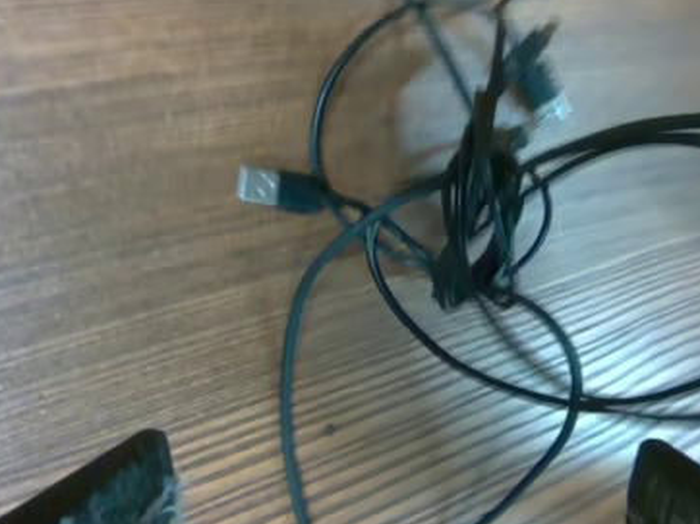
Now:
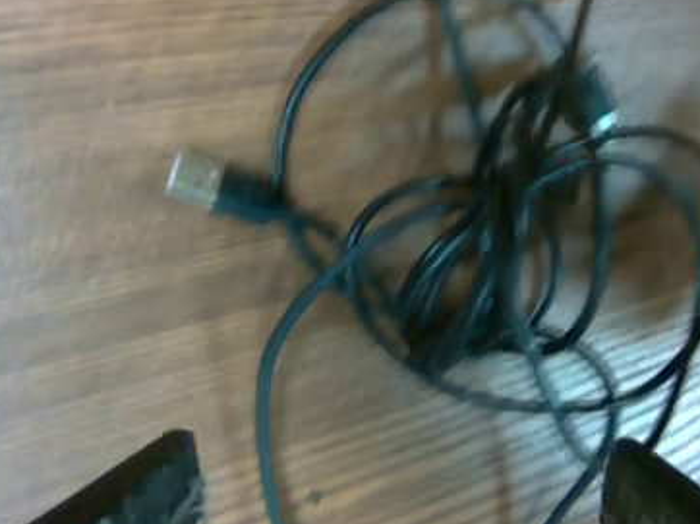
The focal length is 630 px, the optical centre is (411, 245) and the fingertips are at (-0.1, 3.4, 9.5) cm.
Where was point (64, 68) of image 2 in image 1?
[135, 88]
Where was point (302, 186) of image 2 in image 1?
[335, 180]
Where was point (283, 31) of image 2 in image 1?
[297, 55]
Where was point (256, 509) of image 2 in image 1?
[276, 443]
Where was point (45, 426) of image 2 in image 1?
[120, 370]
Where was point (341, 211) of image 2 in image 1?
[364, 194]
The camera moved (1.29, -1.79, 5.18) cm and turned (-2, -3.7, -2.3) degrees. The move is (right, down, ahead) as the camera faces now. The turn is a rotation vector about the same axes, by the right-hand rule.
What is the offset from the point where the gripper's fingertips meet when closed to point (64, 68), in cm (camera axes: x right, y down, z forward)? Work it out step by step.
Match in image 1: (135, 88)
Lens distortion: small
Without the rotation = (135, 88) rotated by (2, 3.7, 2.3) degrees = (187, 59)
Parallax in x = 187 − 64 = 123 px
Pixels from centre = 187 − 411 = -224 px
Depth = (focal length × move right − pixels from centre × move ahead) / parallax = (630 × 1.29 − (-224) × 5.18) / 123 = (812.7 − (-1160.32)) / 123 = 1973.02 / 123 = 16.0 cm
Right of the camera = (x − centre x) × depth / focal length = (64 − 411) × 16.0 / 630 = -8.8 cm
Down from the camera = (y − centre y) × depth / focal length = (68 − 245) × 16.0 / 630 = -4.5 cm
From the fingertips = (right, down, depth) − fingertips = (-8.8, -4.5, 16.0) − (-0.1, 3.4, 9.5) = (-8.7, -7.9, 6.5) cm
If I closed now, would that point be between the fingertips? no
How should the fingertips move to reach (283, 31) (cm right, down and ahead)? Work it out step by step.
Match in image 1: (297, 55)
Lens distortion: small
Without the rotation = (297, 55) rotated by (2, 3.7, 2.3) degrees = (346, 29)
Parallax in x = 346 − 283 = 63 px
Pixels from centre = 346 − 411 = -65 px
Depth = (focal length × move right − pixels from centre × move ahead) / parallax = (630 × 1.29 − (-65) × 5.18) / 63 = (812.7 − (-336.7)) / 63 = 1149.4 / 63 = 18.2 cm
Right of the camera = (x − centre x) × depth / focal length = (283 − 411) × 18.2 / 630 = -3.7 cm
Down from the camera = (y − centre y) × depth / focal length = (31 − 245) × 18.2 / 630 = -6.2 cm
From the fingertips = (right, down, depth) − fingertips = (-3.7, -6.2, 18.2) − (-0.1, 3.4, 9.5) = (-3.6, -9.6, 8.7) cm
If I closed now, would that point be between the fingertips? no
